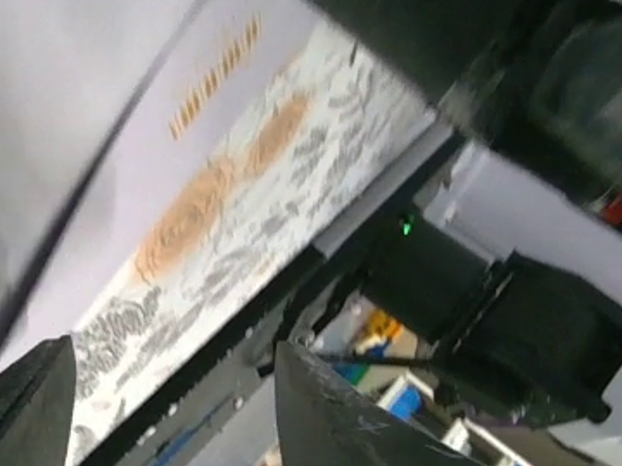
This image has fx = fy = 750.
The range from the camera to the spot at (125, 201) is 0.16 metres.
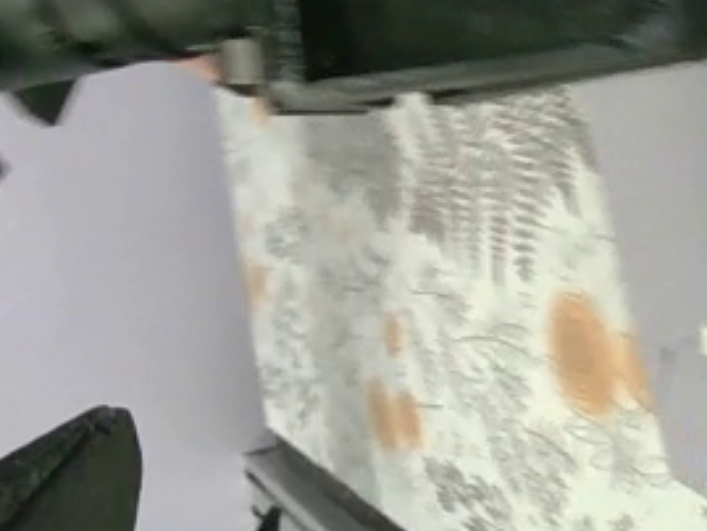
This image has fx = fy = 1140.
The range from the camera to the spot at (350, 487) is 0.63 metres.
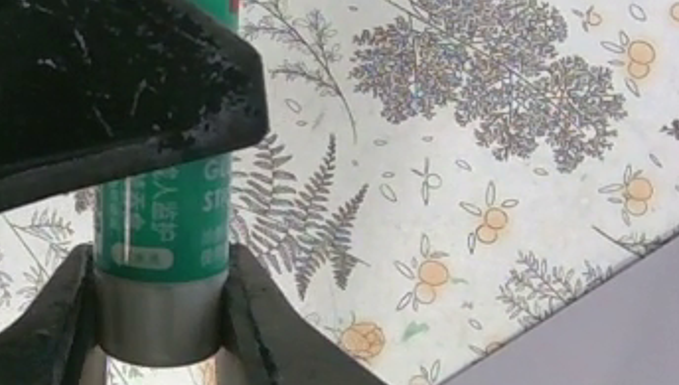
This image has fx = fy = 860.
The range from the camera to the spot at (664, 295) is 0.40 metres.
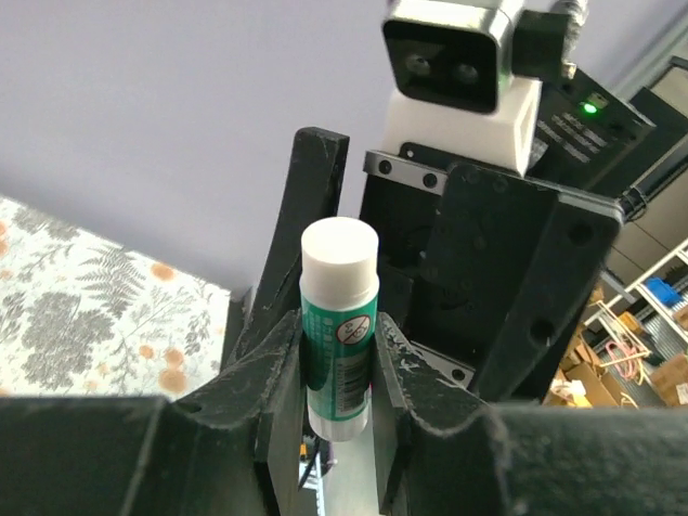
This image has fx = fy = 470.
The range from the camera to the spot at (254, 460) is 0.06 metres.
